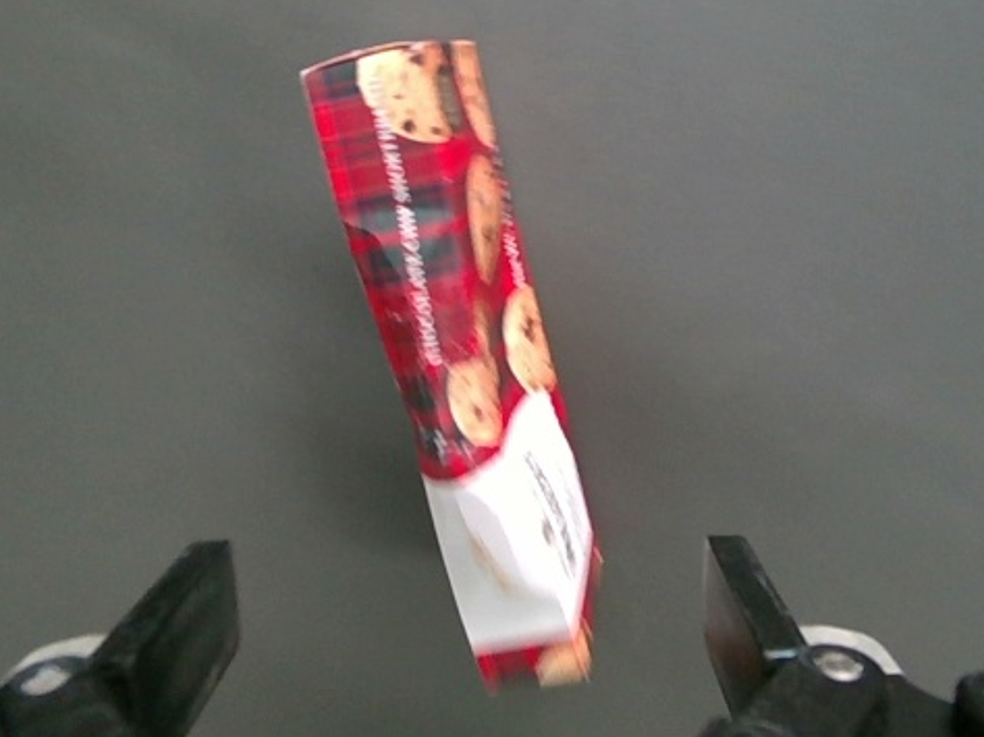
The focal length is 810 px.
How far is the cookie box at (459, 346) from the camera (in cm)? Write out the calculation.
Actual size ≈ 24.2 cm
Edges: (384, 43), (543, 684)
Size in the image = √((543 − 384)² + (684 − 43)²) = 660 px
Distance = focal length × actual size / size in the image = 810 × 24.2 / 660 = 29.7 cm
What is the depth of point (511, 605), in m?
0.297
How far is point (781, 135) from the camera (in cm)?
34.6
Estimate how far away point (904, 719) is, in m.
0.099
